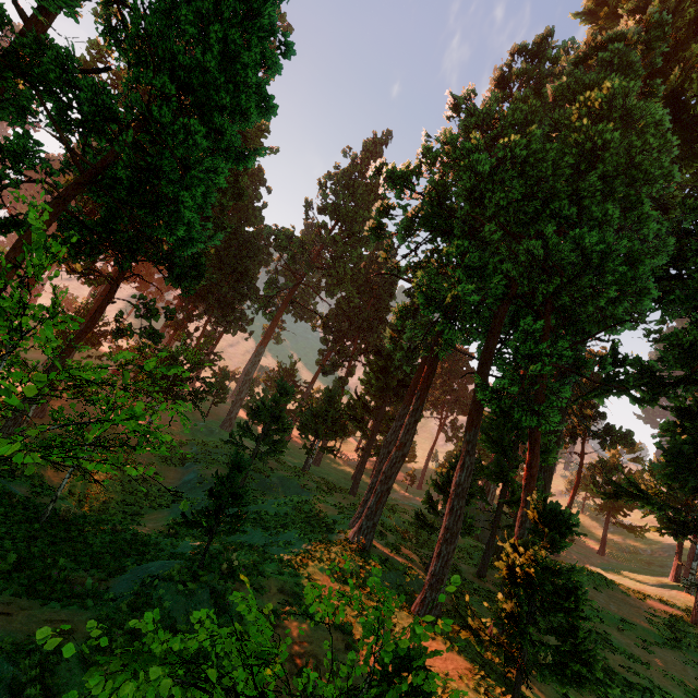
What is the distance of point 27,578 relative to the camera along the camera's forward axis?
949 cm

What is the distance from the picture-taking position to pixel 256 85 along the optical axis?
15336mm

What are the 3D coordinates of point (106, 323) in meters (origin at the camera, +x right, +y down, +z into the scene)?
(-22.08, -2.33, 31.75)

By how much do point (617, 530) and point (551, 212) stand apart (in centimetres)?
6364

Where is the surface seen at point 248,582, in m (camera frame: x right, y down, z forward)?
(-1.52, 3.53, 5.27)

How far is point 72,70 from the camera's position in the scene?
12109mm

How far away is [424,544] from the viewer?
23.9 metres

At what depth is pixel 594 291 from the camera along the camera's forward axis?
14969 mm

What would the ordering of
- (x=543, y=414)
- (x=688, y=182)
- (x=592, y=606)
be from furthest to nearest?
(x=688, y=182)
(x=592, y=606)
(x=543, y=414)

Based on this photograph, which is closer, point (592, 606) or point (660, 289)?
point (592, 606)

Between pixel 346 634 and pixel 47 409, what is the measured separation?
1164 inches

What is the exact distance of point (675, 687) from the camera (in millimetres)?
14938

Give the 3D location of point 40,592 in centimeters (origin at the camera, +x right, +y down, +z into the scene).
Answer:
(-786, 622, 890)

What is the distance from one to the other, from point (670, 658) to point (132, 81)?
3639 cm

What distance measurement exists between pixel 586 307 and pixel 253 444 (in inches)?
1388

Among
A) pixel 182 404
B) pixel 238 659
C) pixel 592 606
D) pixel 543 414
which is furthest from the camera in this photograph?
pixel 592 606

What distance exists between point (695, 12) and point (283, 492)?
45776 millimetres

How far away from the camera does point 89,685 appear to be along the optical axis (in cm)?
280

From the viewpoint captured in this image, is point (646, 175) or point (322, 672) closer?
point (322, 672)

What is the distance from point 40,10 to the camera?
13.4 metres

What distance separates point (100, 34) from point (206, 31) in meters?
9.75

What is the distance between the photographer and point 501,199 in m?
15.7

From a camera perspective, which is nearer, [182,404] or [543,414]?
[182,404]
